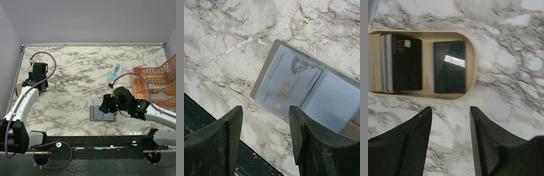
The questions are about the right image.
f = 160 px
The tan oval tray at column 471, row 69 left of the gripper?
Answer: No.
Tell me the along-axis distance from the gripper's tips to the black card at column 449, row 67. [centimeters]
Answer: 11.4
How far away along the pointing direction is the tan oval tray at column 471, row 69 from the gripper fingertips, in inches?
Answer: 4.2
